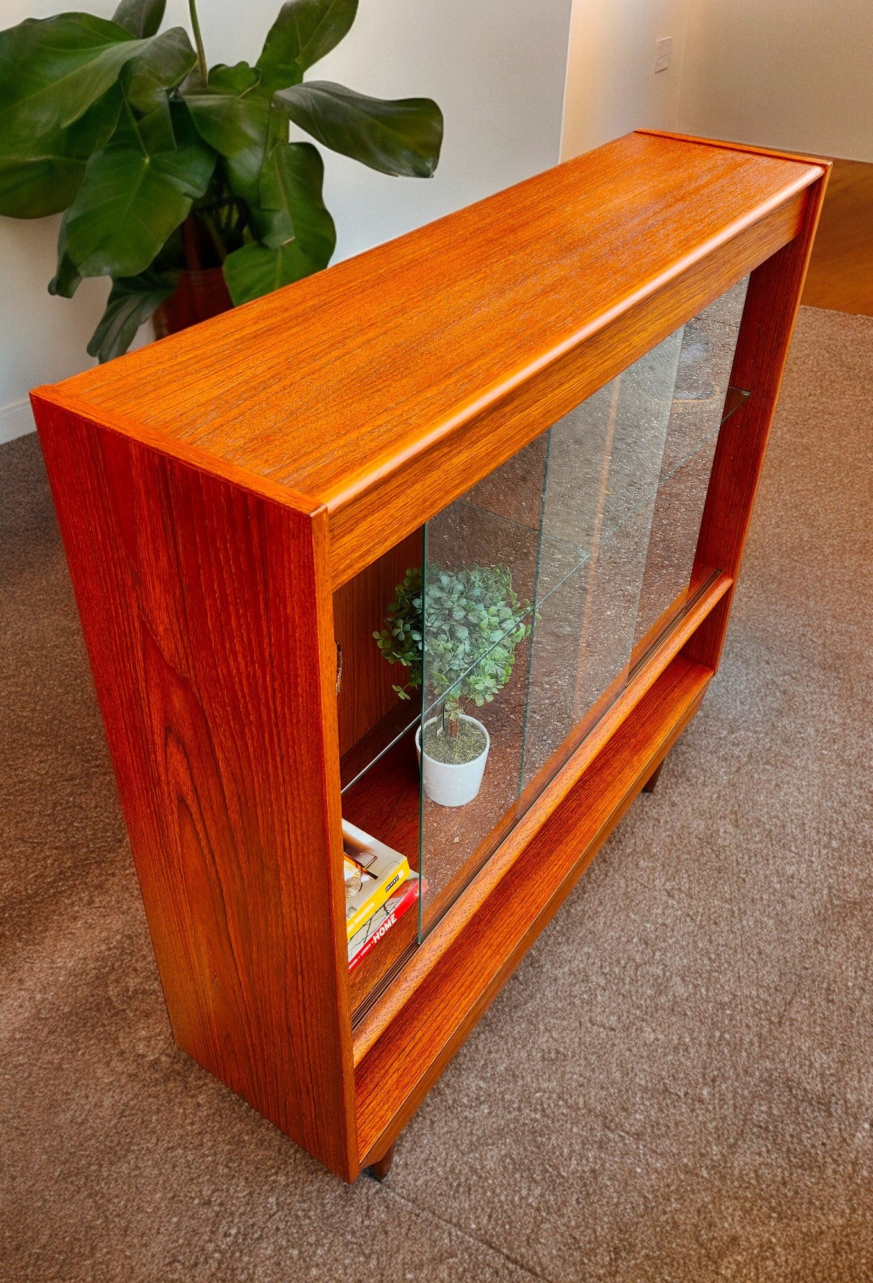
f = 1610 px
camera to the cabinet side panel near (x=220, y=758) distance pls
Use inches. About 61.3 inches from the camera.
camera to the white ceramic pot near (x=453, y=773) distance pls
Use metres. Close to 1.838 metres.
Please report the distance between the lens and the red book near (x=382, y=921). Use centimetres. Looks like 183.3 centimetres.
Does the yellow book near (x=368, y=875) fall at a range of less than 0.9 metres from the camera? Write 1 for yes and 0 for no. 0
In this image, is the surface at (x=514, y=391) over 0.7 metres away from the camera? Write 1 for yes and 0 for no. 1
